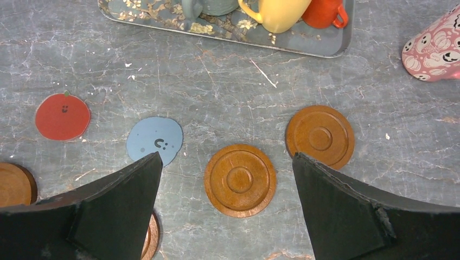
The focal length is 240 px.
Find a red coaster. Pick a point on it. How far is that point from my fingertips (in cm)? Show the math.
Where the fingertips would meet: at (226, 157), depth ≈ 15.0 cm
Red coaster: at (63, 116), depth ≈ 37.6 cm
Ahead = object depth − fingertip depth = 37.6 − 15.0 = 22.6 cm
Right of the fingertips ≈ -26.7 cm
Down from the fingertips ≈ -3.9 cm
Distance = √(ahead² + right² + down²) = √(22.6² + (-26.7)² + (-3.9)²) = 35.2 cm
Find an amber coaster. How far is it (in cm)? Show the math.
Position in the image: (240, 173)
Edges: (240, 144), (240, 217)
Span in pixels = 217 − 144 = 73 px
Actual span ≈ 10.9 cm
Depth = focal length × actual span / span in pixels = 240 × 10.9 / 73 = 35.8 cm
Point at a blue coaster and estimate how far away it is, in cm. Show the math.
Position in the image: (155, 135)
Edges: (129, 135), (181, 145)
Span in pixels = √((181 − 129)² + (145 − 135)²) = 53 px
Actual span ≈ 8.4 cm
Depth = focal length × actual span / span in pixels = 240 × 8.4 / 53 = 38.0 cm
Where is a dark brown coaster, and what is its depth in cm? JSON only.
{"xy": [18, 184], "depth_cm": 34.5}
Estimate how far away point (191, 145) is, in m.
0.372
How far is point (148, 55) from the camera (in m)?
0.403
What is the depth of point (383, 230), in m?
0.062
